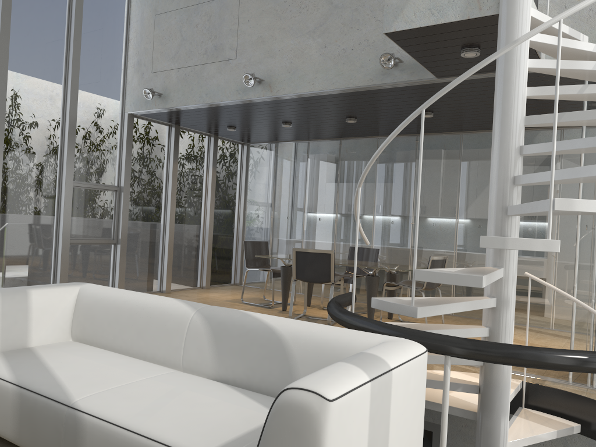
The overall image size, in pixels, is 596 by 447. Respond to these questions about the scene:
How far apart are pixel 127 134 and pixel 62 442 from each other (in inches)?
232

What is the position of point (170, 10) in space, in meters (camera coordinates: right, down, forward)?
(-1.74, -2.91, 7.05)

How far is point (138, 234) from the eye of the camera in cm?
786

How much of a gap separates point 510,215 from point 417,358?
1.60 meters

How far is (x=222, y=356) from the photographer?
8.74 ft

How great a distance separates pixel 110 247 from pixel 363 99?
13.7ft

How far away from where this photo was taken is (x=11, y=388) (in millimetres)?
2487

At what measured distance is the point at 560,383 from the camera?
431 centimetres

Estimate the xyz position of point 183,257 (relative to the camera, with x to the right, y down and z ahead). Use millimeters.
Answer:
(-1923, 572, 8677)

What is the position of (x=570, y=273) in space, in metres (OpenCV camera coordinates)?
(3.57, 0.65, 6.76)

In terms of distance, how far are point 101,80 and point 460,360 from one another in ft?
20.1

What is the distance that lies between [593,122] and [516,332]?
3.98 m

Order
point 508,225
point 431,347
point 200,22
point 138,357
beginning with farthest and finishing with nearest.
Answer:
1. point 200,22
2. point 508,225
3. point 138,357
4. point 431,347

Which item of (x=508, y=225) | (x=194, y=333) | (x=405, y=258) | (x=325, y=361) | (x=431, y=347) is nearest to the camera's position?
(x=325, y=361)

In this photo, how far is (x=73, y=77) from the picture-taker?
22.1 ft

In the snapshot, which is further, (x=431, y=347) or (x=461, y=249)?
(x=461, y=249)

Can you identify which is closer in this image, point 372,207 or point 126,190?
point 126,190

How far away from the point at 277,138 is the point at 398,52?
13.4 feet

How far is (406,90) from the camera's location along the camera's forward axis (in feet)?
18.0

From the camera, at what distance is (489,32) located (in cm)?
380

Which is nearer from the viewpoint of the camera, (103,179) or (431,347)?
(431,347)

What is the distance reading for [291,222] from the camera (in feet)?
30.1

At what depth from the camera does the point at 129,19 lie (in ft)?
24.7
